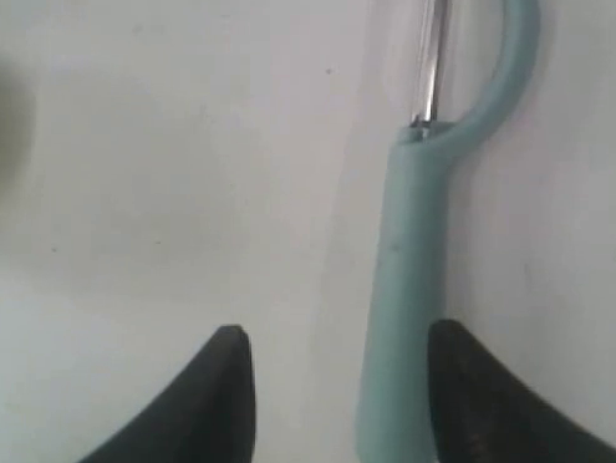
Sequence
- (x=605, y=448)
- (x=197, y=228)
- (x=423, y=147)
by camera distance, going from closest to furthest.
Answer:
(x=605, y=448)
(x=423, y=147)
(x=197, y=228)

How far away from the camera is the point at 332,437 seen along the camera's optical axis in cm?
18.8

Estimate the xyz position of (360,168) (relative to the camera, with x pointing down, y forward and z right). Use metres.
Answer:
(-0.018, 0.173, 0.015)

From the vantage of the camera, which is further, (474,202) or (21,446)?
(21,446)

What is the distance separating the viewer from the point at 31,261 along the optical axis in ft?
0.615

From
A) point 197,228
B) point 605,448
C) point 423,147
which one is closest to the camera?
point 605,448

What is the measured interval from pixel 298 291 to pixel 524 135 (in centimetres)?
7.8

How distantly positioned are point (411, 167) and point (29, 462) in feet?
0.489

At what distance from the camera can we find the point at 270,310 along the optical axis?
183 mm

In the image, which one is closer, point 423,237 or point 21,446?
point 423,237

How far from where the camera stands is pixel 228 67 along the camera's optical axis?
172mm

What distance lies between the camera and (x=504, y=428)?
0.261 feet

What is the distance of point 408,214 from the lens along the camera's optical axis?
0.160 m

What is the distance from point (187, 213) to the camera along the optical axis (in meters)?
0.180

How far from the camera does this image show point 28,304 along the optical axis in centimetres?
19.0

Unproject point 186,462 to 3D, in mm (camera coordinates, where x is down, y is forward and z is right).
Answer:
(28, 77, -15)

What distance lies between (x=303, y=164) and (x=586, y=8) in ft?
0.287

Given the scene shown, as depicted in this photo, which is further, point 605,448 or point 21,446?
point 21,446

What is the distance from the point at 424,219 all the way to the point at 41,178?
0.111 m

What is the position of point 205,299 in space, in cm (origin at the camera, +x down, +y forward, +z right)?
(2.0, 18.4, -3.0)

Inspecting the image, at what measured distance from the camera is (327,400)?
0.186 metres

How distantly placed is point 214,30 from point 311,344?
0.310ft

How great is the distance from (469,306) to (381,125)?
5.8 cm
